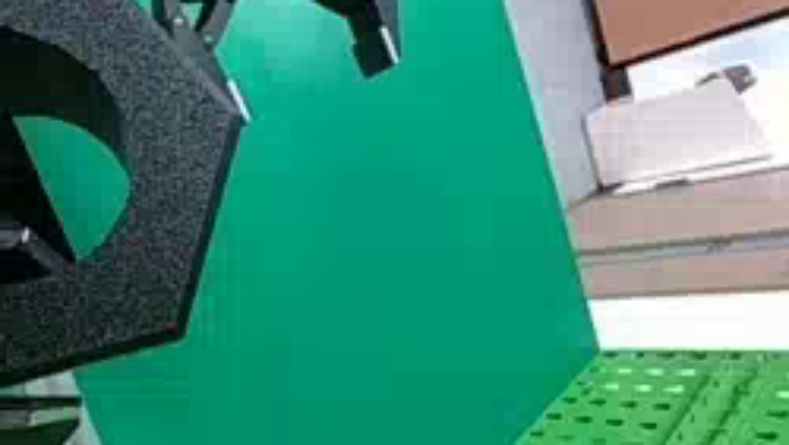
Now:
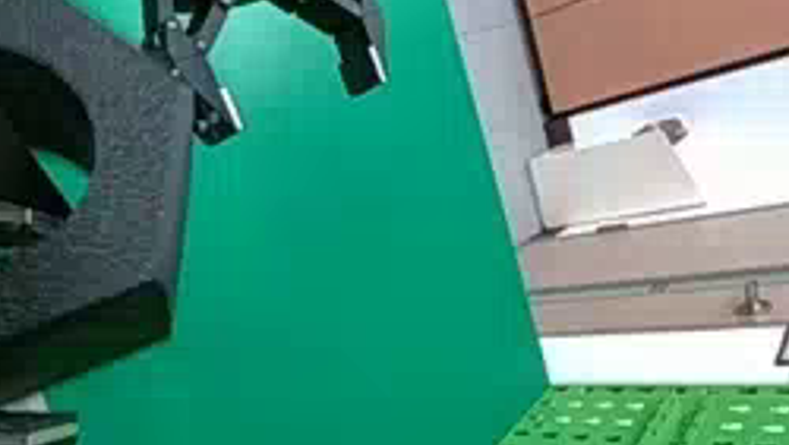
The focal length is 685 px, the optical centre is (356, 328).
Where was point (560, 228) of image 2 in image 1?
[617, 185]
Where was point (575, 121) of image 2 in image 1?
[635, 71]
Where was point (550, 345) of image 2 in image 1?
[600, 309]
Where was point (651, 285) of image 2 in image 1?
[712, 244]
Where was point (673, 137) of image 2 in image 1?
[740, 85]
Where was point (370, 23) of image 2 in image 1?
[382, 4]
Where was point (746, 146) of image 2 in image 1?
out of view
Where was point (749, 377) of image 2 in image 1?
out of view
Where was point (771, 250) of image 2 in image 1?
out of view
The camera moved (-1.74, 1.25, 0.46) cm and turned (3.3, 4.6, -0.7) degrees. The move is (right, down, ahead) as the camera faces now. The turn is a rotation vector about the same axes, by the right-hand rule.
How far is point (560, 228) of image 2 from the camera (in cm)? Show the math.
Match in image 1: (617, 185)
Lens distortion: small
Without the rotation = (617, 185) rotated by (-3.3, -4.6, 0.7) degrees = (555, 232)
Shift in x = 555 - 560 = -5 px, too small to triangulate
Depth by eye ≈ 284.8 cm
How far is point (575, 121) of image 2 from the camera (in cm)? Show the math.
Match in image 1: (635, 71)
Lens distortion: small
Without the rotation = (635, 71) rotated by (-3.3, -4.6, 0.7) degrees = (571, 125)
Shift in x = 571 - 575 = -4 px, too small to triangulate
Depth by eye ≈ 298.2 cm
